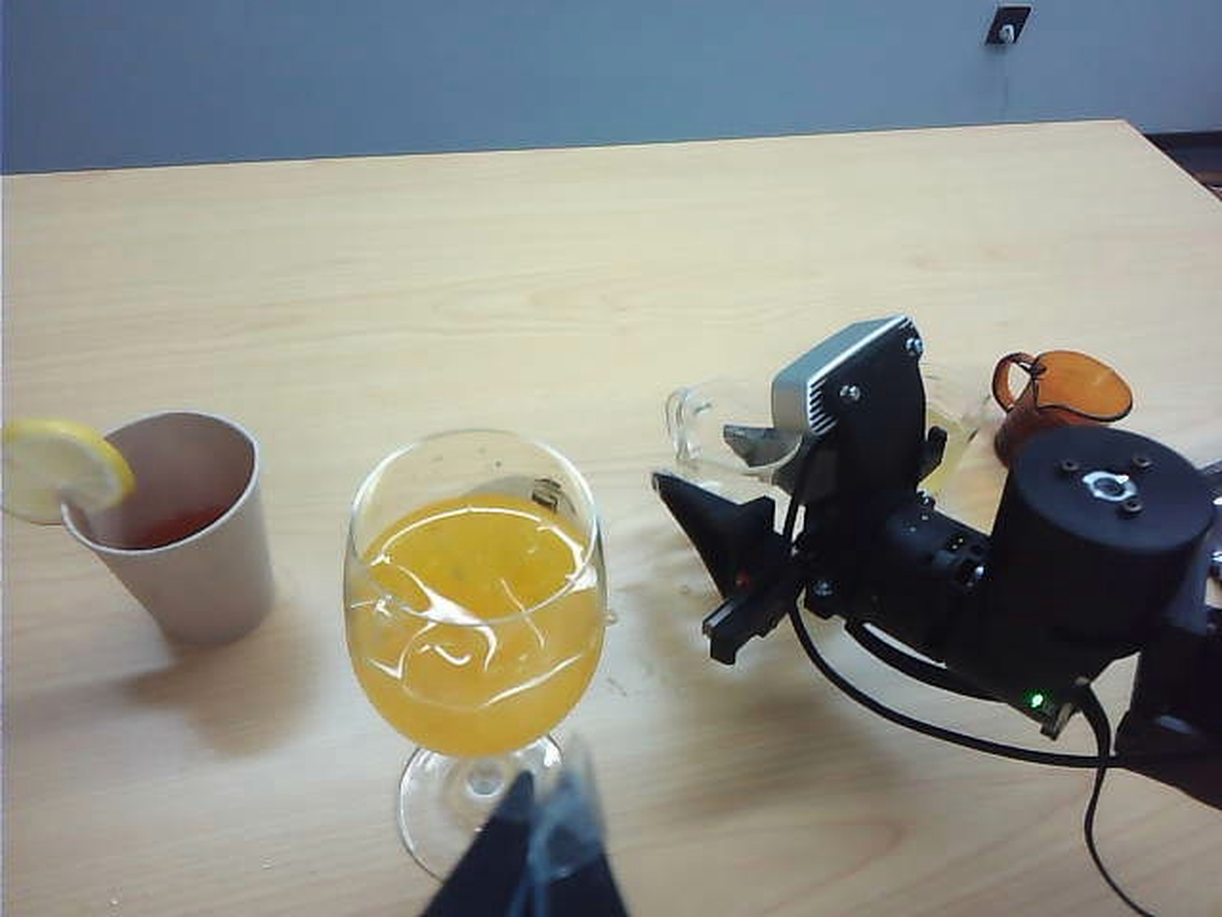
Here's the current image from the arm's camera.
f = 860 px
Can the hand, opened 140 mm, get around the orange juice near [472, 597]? Yes
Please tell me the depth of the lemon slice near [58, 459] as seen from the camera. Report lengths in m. From the lens, the lemon slice near [58, 459] is about 0.336 m away.
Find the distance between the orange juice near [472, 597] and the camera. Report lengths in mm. The range from the camera to the orange juice near [472, 597] is 247 mm.
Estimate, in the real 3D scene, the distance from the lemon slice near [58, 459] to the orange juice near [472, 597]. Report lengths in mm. The Euclidean distance from the lemon slice near [58, 459] to the orange juice near [472, 597] measures 201 mm.
